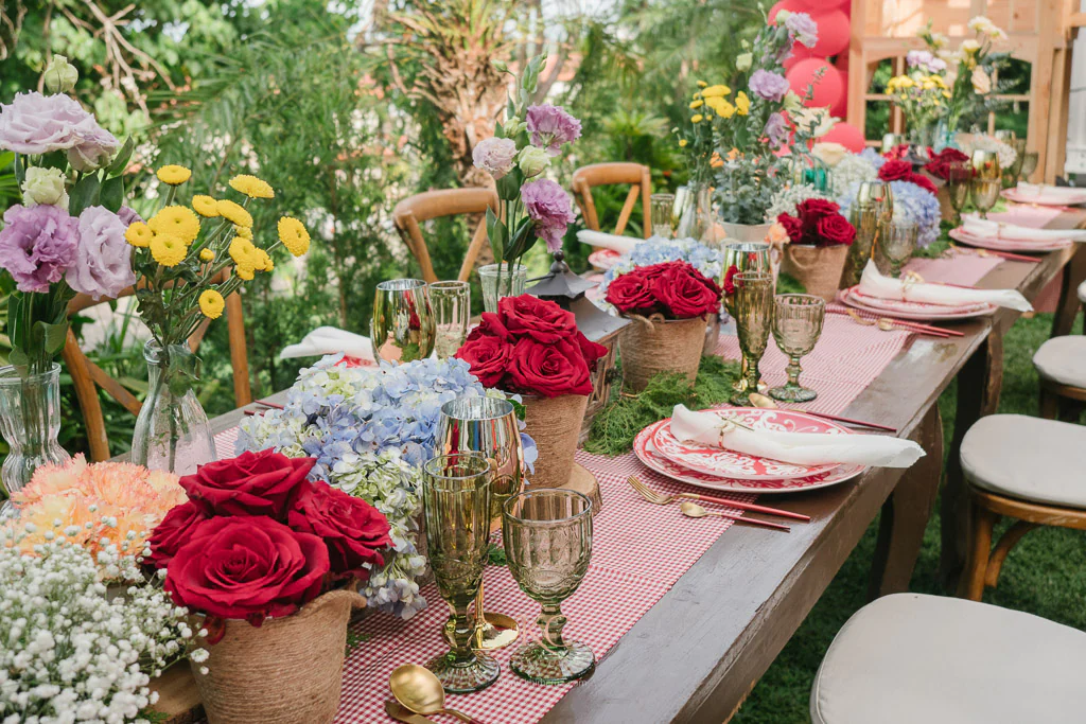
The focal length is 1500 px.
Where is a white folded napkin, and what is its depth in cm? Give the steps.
Position in the image: (795, 442)
Edges: (671, 426), (918, 457)
Size in the image = √((918 - 671)² + (457 - 426)²) = 249 px
True size ≈ 28.1 cm
Distance from the camera = focal length × true size / size in the image = 1500 × 28.1 / 249 = 169.3 cm
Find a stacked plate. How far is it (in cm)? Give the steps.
Position in the image: (741, 463)
Edges: (633, 451), (863, 465)
Size in the image = √((863 - 633)² + (465 - 451)²) = 230 px
True size ≈ 26.2 cm
Distance from the camera = focal length × true size / size in the image = 1500 × 26.2 / 230 = 170.9 cm
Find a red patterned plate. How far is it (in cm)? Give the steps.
Position in the image: (733, 483)
Edges: (637, 457), (855, 477)
Size in the image = √((855 - 637)² + (477 - 457)²) = 219 px
True size ≈ 24.4 cm
Distance from the camera = focal length × true size / size in the image = 1500 × 24.4 / 219 = 167.1 cm
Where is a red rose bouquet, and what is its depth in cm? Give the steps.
Position in the image: (263, 539)
Edges: (150, 553), (387, 526)
Size in the image = √((387 - 150)² + (553 - 526)²) = 239 px
True size ≈ 19.5 cm
Distance from the camera = focal length × true size / size in the image = 1500 × 19.5 / 239 = 122.4 cm
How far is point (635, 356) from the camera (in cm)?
191.9
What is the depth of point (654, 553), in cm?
155.1
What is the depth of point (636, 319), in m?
1.888
